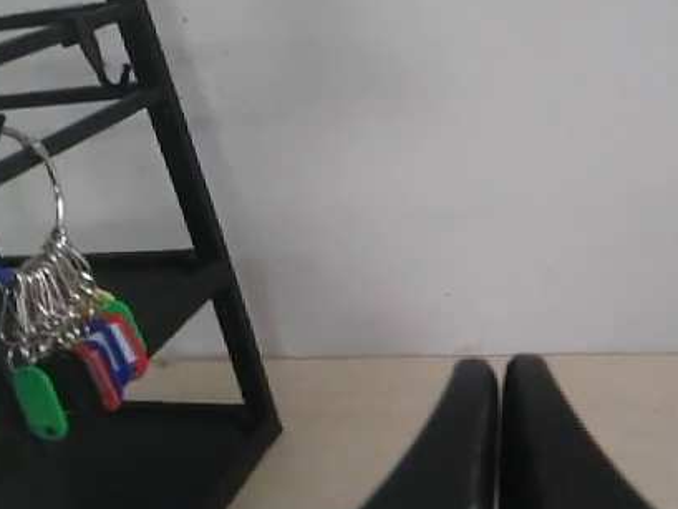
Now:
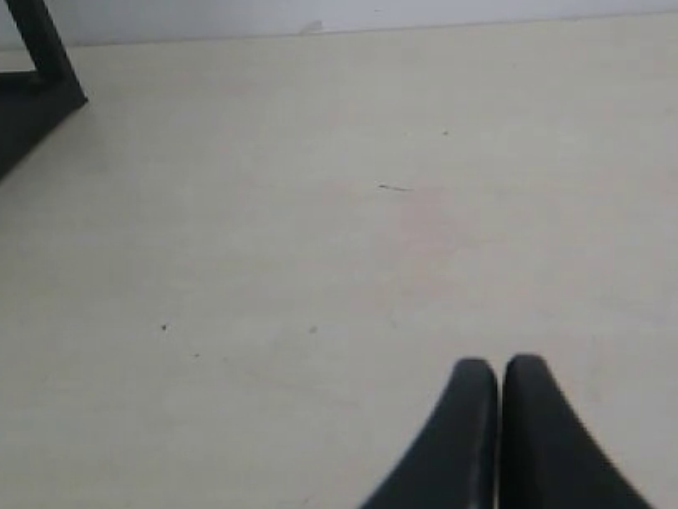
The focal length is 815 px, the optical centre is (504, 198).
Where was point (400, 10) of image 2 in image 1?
[549, 337]
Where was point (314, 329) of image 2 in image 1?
out of view
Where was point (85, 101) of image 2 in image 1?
[281, 430]
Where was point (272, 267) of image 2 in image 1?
out of view
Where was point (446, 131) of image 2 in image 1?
hidden
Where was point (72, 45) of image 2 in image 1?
[266, 356]
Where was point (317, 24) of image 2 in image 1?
[475, 345]
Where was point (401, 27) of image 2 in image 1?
[550, 350]
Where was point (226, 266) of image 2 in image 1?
out of view
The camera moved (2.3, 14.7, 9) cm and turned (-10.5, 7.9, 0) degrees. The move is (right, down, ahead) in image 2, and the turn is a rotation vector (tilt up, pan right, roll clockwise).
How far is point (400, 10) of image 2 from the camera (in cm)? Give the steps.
Match in image 1: (549, 337)
Lens distortion: small
Without the rotation = (549, 337) rotated by (10.5, -7.9, 0) degrees = (436, 186)
Shift in y = 186 - 10 = 176 px
Pixels from centre = 186 - 198 = -12 px
Depth = (focal length × move down - pixels from centre × move ahead) / shift = (815 × 14.7 - (-12) × 9) / 176 = (11980.5 - (-108)) / 176 = 12088.5 / 176 = 68.7 cm
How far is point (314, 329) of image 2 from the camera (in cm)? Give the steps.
Match in image 1: out of view, so can't triangulate
Depth by eye ≈ 39.4 cm
